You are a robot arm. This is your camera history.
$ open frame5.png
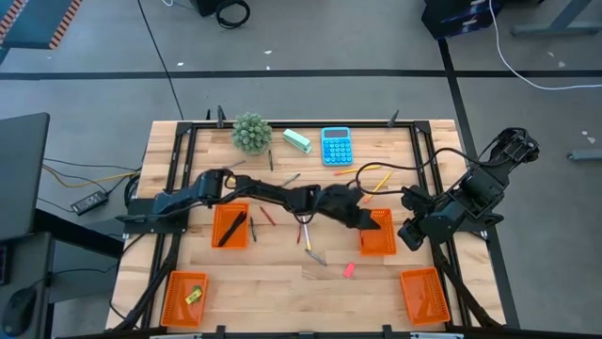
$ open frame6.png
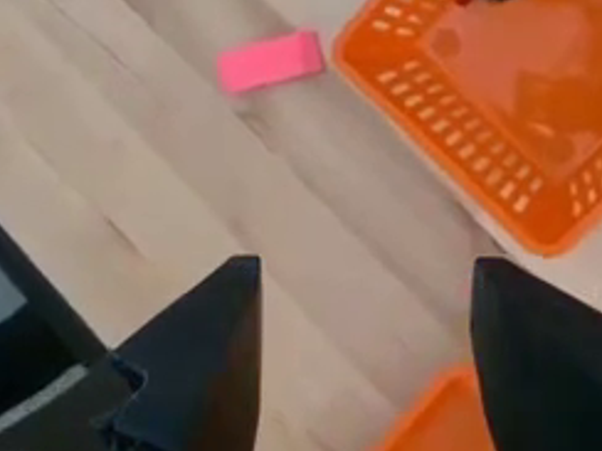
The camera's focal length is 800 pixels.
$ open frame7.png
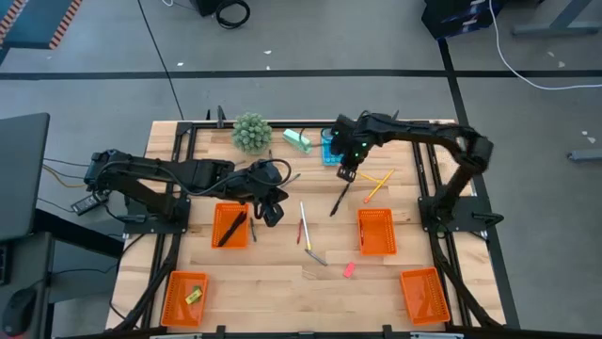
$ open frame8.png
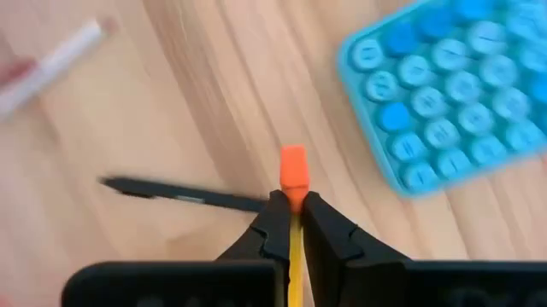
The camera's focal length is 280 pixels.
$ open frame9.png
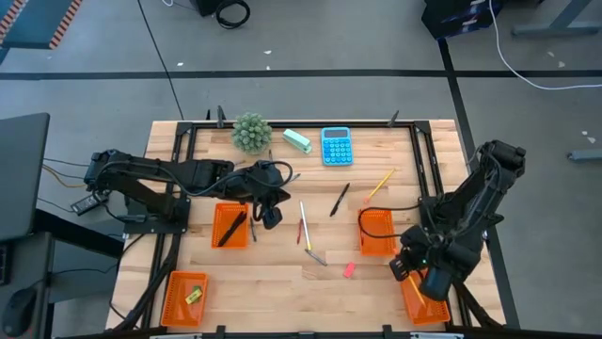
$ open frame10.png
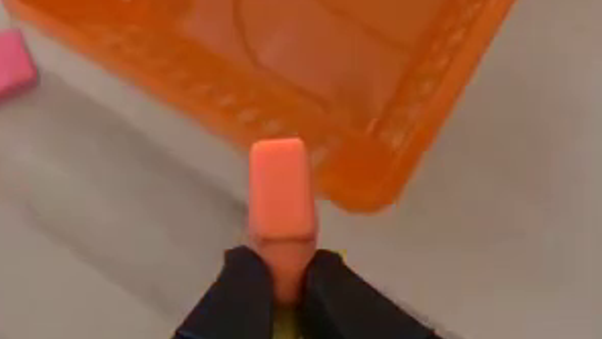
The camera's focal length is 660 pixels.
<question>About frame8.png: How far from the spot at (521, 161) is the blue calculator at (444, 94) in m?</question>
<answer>Around 0.079 m.</answer>
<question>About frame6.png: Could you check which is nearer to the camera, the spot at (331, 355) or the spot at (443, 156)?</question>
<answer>The spot at (443, 156).</answer>
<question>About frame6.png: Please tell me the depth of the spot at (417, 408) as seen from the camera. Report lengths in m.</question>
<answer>Around 0.330 m.</answer>
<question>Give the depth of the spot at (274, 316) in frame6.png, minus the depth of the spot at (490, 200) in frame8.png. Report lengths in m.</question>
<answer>0.210 m.</answer>
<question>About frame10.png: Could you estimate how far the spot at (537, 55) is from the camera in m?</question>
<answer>Around 0.201 m.</answer>
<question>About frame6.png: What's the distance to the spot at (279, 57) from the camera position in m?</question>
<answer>Around 0.361 m.</answer>
